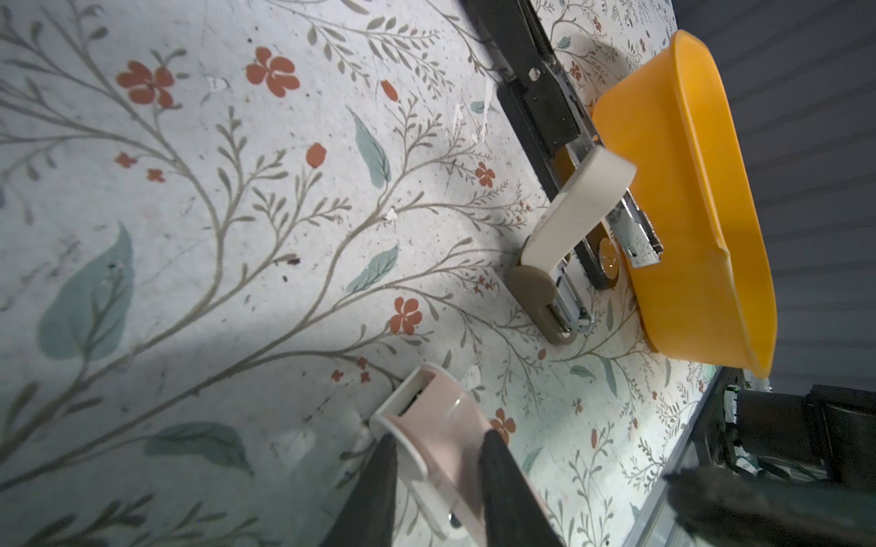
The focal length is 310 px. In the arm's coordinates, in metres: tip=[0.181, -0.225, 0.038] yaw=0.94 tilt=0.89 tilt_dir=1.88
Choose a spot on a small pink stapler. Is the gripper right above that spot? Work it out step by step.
Small pink stapler: pixel (436, 426)
Where the gripper would land: (436, 451)
Offset right in the image ≈ -0.001 m
Offset up in the image ≈ 0.007 m
Image right, in the arm's axes = (cos(yaw), sin(yaw)) = (cos(0.94), sin(0.94)) = (0.590, 0.808)
Image up, in the arm's axes = (-sin(yaw), cos(yaw)) = (-0.808, 0.590)
Move = offset right · image right + offset up · image up = -0.001 · (0.590, 0.808) + 0.007 · (-0.808, 0.590) = (-0.006, 0.003) m
Goal = tip + move = (0.181, -0.225) + (-0.006, 0.003) = (0.175, -0.222) m
Distance to move = √((-0.006)² + 0.003²) = 0.007 m
Lined up (within 0.02 m)? 0.007 < 0.02, so yes
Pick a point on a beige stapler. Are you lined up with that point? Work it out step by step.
Beige stapler: pixel (576, 208)
Where the gripper would land: (436, 451)
Offset right in the image ≈ 0.045 m
Offset up in the image ≈ 0.075 m
Image right, in the arm's axes = (cos(yaw), sin(yaw)) = (cos(0.94), sin(0.94)) = (0.590, 0.808)
Image up, in the arm's axes = (-sin(yaw), cos(yaw)) = (-0.808, 0.590)
Move = offset right · image right + offset up · image up = 0.045 · (0.590, 0.808) + 0.075 · (-0.808, 0.590) = (-0.034, 0.081) m
Goal = tip + move = (0.181, -0.225) + (-0.034, 0.081) = (0.147, -0.144) m
Distance to move = √((-0.034)² + 0.081²) = 0.088 m
Lined up (within 0.02 m)? 0.088 ≥ 0.02, so no
